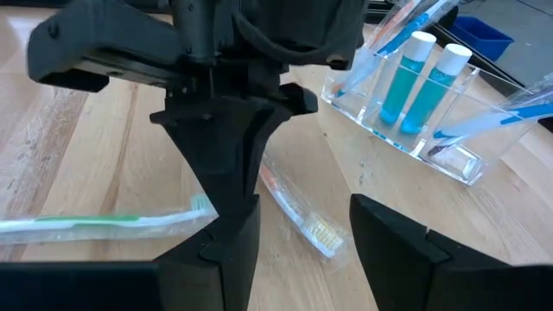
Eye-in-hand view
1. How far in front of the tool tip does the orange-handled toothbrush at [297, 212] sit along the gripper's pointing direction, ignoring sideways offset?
~0.096 meters.
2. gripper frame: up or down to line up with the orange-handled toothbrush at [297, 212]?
Down.
